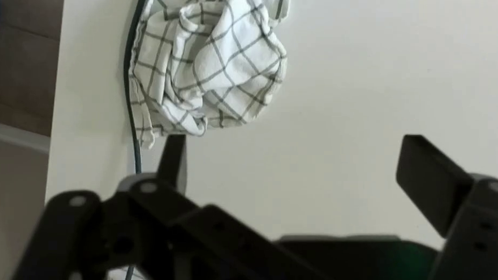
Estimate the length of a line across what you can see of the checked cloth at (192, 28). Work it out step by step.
Real size ≈ 18.2 cm
Opposite edges: (138, 22), (278, 39)
Size in the image = sqrt((278 - 138)^2 + (39 - 22)^2) = 141 px
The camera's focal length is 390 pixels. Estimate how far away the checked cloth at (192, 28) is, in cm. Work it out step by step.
Distance = focal length * real size / size in the image = 390 * 18.2 / 141 = 50.3 cm
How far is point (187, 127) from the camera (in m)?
0.526
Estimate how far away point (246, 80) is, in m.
0.502
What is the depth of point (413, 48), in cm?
49.2
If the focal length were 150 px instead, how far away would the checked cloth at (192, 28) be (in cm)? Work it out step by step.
Distance = focal length * real size / size in the image = 150 * 18.2 / 141 = 19.4 cm
